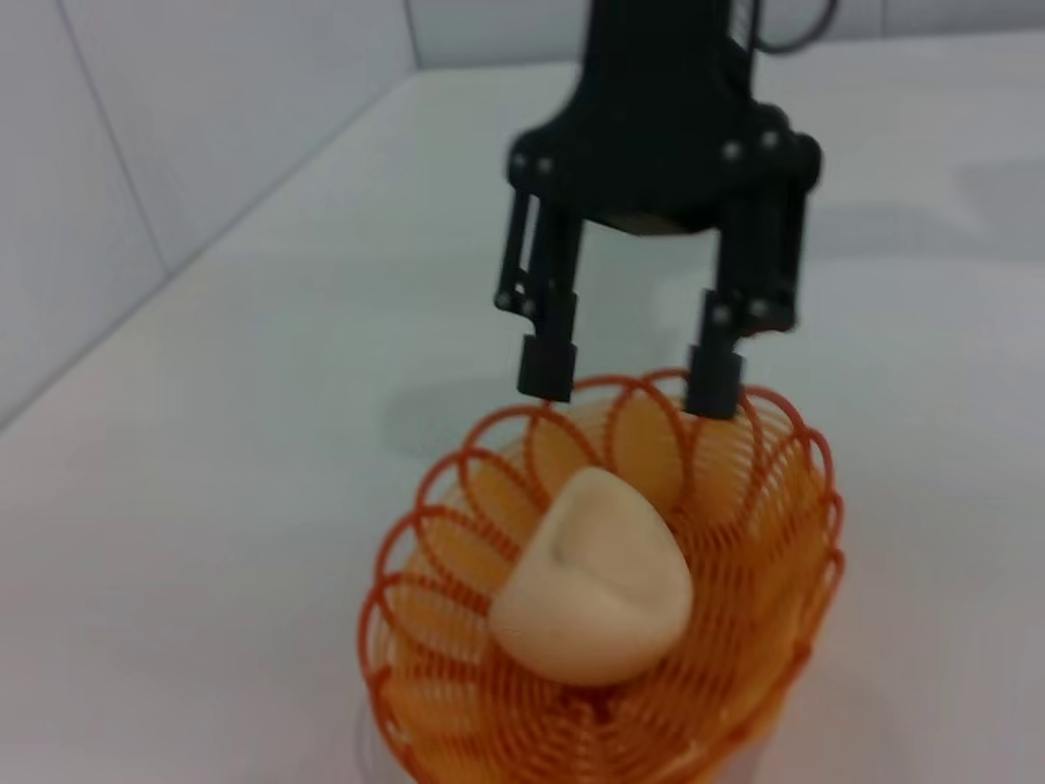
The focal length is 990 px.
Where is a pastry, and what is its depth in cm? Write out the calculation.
Position in the image: (591, 575)
Edges: (546, 679), (654, 509)
Apparent size = √((654 − 546)² + (679 − 509)²) = 201 px
Actual size ≈ 5.9 cm
Depth = focal length × actual size / apparent size = 990 × 5.9 / 201 = 29.1 cm
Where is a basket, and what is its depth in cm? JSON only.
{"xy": [755, 575], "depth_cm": 31.7}
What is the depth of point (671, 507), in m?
0.351
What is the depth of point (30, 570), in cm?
39.5
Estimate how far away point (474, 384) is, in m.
0.456
